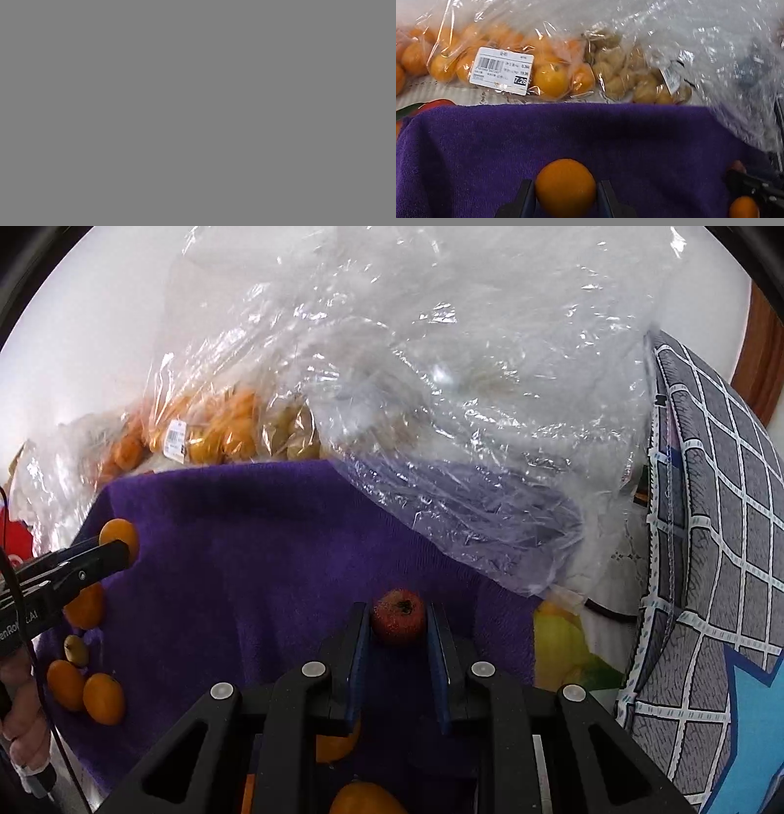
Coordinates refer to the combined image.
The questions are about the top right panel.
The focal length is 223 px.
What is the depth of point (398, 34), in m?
0.178
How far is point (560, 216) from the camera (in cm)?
11.1
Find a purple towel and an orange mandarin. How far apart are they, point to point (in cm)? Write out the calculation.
Purple towel: at (562, 135), depth: about 16.4 cm
Orange mandarin: at (565, 188), depth: about 10.9 cm
Difference across the image: about 2.5 cm
Depth difference = 16.4 - 10.9 = 5.5 cm
Straight-line distance = sqrt(difference across the image^2 + depth difference^2) = sqrt(2.5^2 + 5.5^2) = 6.0 cm
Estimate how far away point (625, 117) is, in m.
0.171
